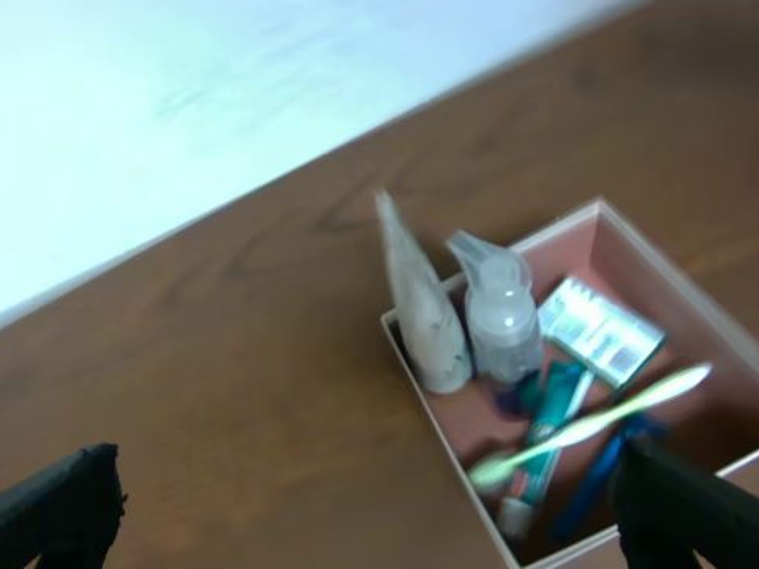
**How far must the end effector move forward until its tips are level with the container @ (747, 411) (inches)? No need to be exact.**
about 8 inches

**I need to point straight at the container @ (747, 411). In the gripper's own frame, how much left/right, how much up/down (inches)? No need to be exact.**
right by 10 inches; down by 6 inches

